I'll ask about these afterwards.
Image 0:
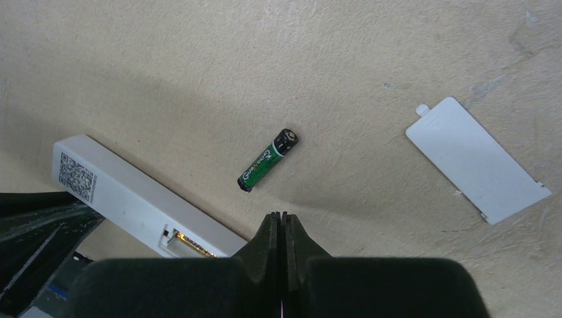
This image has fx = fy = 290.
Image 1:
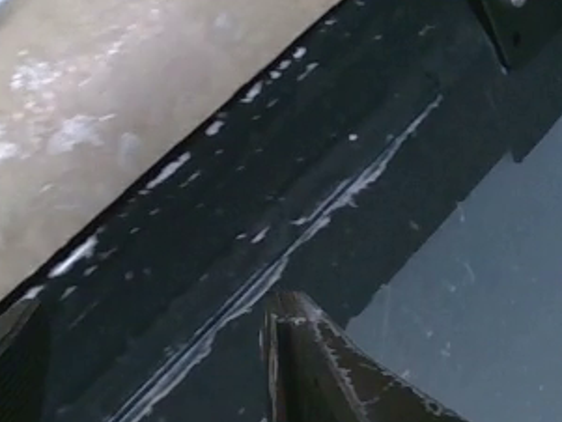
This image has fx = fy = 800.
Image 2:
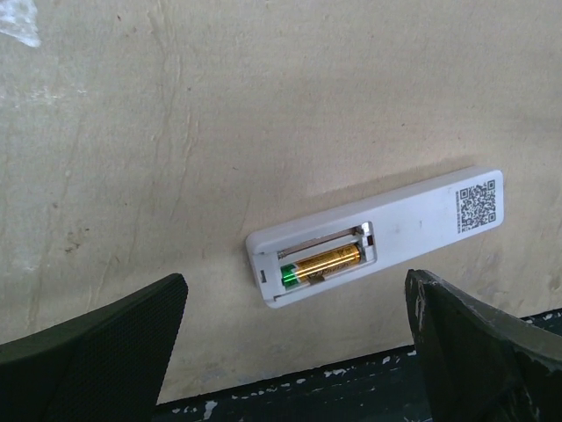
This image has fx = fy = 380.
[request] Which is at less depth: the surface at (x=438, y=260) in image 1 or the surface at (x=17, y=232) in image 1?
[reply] surface at (x=17, y=232) in image 1
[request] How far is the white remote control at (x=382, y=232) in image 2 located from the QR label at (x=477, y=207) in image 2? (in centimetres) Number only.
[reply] 6.1
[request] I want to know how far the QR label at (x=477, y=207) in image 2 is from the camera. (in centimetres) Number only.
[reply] 20.3
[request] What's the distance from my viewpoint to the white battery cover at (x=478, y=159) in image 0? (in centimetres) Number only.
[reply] 12.3
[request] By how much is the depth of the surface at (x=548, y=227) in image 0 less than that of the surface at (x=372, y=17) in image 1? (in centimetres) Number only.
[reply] 20.0
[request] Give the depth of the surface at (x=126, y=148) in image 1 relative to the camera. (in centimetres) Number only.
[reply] 27.6
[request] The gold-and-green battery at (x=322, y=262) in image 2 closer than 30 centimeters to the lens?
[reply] yep
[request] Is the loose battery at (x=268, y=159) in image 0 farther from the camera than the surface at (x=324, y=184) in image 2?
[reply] nope
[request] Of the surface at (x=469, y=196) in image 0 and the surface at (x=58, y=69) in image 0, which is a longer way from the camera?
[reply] surface at (x=58, y=69) in image 0
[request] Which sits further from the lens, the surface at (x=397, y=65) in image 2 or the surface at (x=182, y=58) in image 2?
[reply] surface at (x=397, y=65) in image 2
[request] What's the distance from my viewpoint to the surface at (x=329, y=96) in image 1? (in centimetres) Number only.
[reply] 32.3
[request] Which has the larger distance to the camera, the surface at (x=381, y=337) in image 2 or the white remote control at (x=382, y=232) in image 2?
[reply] surface at (x=381, y=337) in image 2
